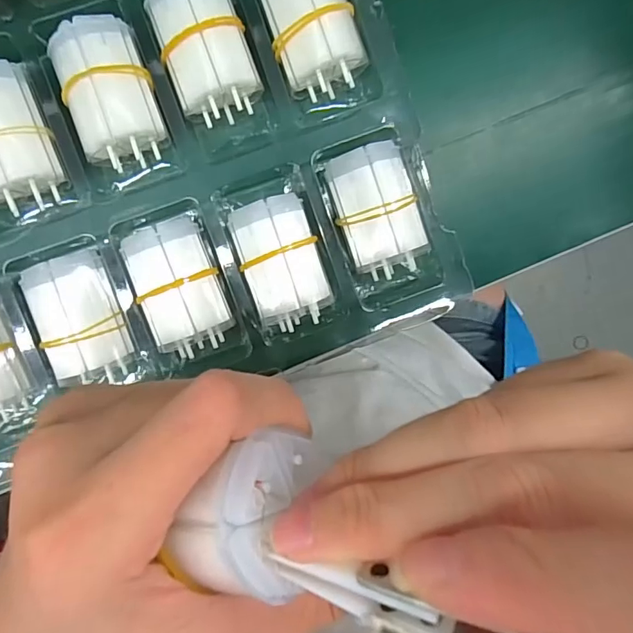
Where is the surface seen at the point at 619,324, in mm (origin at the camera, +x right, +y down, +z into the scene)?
(677, 13, 1123)

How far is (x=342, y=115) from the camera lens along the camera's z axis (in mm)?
247

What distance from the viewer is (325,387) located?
0.941ft

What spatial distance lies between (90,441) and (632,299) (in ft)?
4.095

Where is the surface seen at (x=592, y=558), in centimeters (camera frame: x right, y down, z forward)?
(3.8, 3.4, 7.2)

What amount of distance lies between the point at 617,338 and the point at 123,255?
1190mm

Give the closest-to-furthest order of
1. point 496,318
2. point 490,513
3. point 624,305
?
1. point 490,513
2. point 496,318
3. point 624,305

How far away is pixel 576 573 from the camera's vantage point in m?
0.072

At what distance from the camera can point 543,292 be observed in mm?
1073

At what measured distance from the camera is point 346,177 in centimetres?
23.0

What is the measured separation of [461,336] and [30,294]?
0.347 m

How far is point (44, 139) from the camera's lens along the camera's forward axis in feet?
0.702

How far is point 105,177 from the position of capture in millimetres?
243

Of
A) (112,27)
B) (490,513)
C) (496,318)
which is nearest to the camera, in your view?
(490,513)

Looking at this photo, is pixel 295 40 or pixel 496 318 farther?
pixel 496 318

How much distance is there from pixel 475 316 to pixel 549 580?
386 millimetres

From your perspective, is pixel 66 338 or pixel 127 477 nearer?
pixel 127 477

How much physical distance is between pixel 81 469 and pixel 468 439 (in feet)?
0.273

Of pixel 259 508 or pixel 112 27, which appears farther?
pixel 112 27

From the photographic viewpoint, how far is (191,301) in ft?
0.739

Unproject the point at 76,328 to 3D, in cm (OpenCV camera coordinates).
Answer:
(-11.3, 0.5, 21.9)

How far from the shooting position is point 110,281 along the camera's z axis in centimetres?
22.9

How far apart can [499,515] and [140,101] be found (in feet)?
0.704
